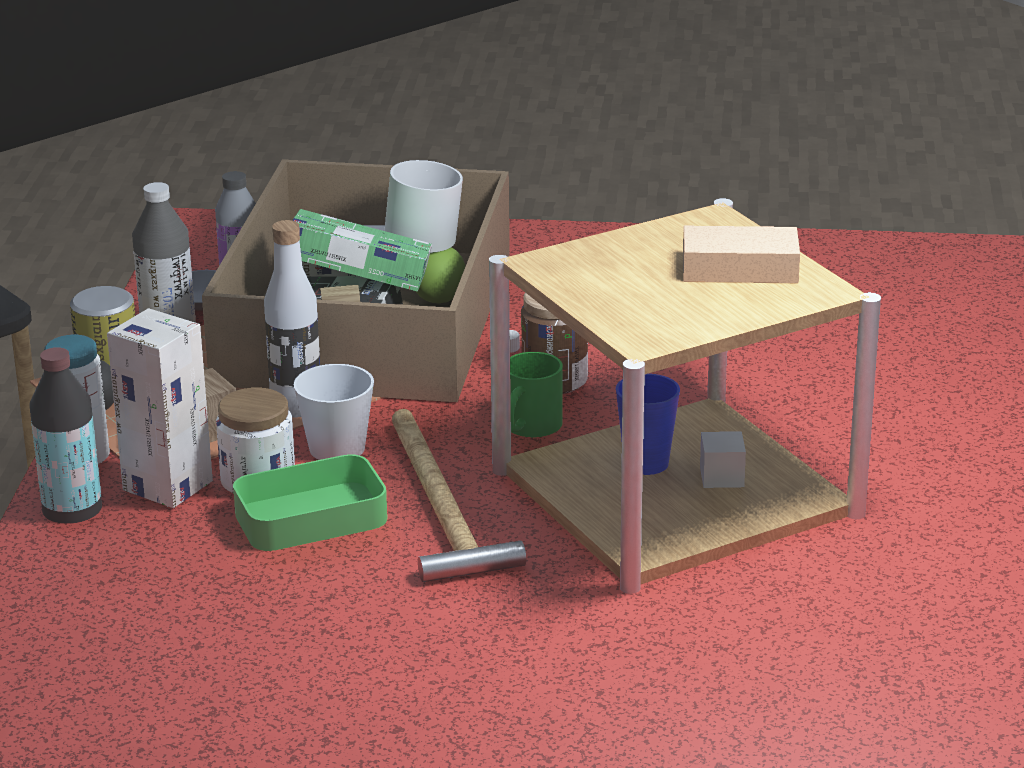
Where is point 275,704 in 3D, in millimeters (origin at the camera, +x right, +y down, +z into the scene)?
(-227, 308, 2322)

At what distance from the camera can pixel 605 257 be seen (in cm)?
257.6

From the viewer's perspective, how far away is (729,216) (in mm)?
2663

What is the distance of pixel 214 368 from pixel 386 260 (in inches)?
9.58

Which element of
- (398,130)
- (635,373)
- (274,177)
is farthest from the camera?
(398,130)

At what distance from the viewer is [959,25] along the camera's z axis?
6259 millimetres

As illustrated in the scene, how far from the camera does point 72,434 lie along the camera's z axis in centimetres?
256.3

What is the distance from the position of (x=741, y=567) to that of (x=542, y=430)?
0.34 m

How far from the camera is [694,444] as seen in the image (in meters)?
2.72

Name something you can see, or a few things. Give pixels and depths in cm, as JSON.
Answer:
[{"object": "box", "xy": [741, 254], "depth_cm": 250.3}, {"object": "jar", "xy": [253, 433], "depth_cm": 261.2}]

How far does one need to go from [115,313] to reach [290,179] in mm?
437

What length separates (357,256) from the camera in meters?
2.90

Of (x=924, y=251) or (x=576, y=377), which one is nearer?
(x=576, y=377)

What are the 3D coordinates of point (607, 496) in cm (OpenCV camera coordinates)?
(10.4, 12.2, 262.2)

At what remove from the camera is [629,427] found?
94.04 inches

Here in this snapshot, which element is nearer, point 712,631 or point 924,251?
point 712,631

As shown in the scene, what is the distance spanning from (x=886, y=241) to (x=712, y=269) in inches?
29.90

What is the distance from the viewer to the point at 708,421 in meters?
2.76
